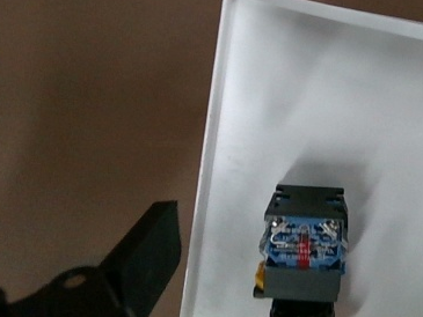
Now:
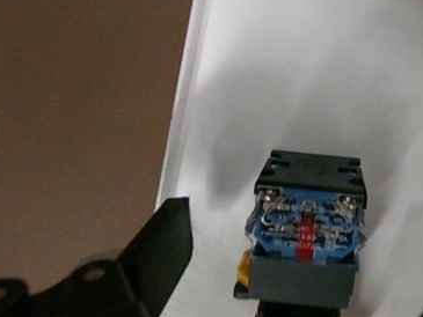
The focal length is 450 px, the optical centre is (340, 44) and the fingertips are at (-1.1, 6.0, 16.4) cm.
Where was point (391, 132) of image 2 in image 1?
[366, 169]
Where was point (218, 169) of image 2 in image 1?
[237, 203]
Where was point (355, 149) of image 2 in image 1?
[339, 182]
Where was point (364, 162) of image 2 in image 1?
[346, 191]
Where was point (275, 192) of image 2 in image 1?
[279, 220]
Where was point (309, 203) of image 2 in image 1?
[304, 227]
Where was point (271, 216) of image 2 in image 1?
[277, 237]
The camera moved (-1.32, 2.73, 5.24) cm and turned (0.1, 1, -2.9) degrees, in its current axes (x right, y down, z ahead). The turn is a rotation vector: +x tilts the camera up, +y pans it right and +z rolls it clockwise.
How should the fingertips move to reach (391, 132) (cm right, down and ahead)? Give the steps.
In image 1: (366, 169)
Lens distortion: small
With the camera's turn undone = (366, 169) rotated by (-0.1, -1, 2.9) degrees = (352, 171)
Parallax in x = 352 - 391 = -39 px
Pixels from centre = 352 - 340 = 12 px
Depth = (focal length · move right - pixels from centre · move ahead) / parallax = (450 · (-1.32) - 12 · 5.24) / (-39) = (-594 - 62.88) / (-39) = -656.88 / (-39) = 16.8 cm
Right of the camera = (x - centre x) · depth / focal length = (391 - 340) · 16.8 / 450 = 1.9 cm
Down from the camera = (y - centre y) · depth / focal length = (132 - 44) · 16.8 / 450 = 3.3 cm
Offset = (right, down, depth) - fingertips = (1.9, 3.3, 16.8) - (-1.1, 6.0, 16.4) = (3.0, -2.7, 0.4) cm
If I closed now, would that point be between the fingertips? no
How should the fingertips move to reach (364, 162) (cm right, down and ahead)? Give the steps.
In image 1: (346, 191)
Lens distortion: small
With the camera's turn undone = (346, 191) rotated by (-0.1, -1, 2.9) degrees = (331, 192)
Parallax in x = 331 - 364 = -33 px
Pixels from centre = 331 - 340 = -9 px
Depth = (focal length · move right - pixels from centre · move ahead) / parallax = (450 · (-1.32) - (-9) · 5.24) / (-33) = (-594 - (-47.16)) / (-33) = -546.84 / (-33) = 16.6 cm
Right of the camera = (x - centre x) · depth / focal length = (364 - 340) · 16.6 / 450 = 0.9 cm
Down from the camera = (y - centre y) · depth / focal length = (162 - 44) · 16.6 / 450 = 4.4 cm
Offset = (right, down, depth) - fingertips = (0.9, 4.4, 16.6) - (-1.1, 6.0, 16.4) = (2.0, -1.6, 0.2) cm
If I closed now, would that point be between the fingertips? maybe
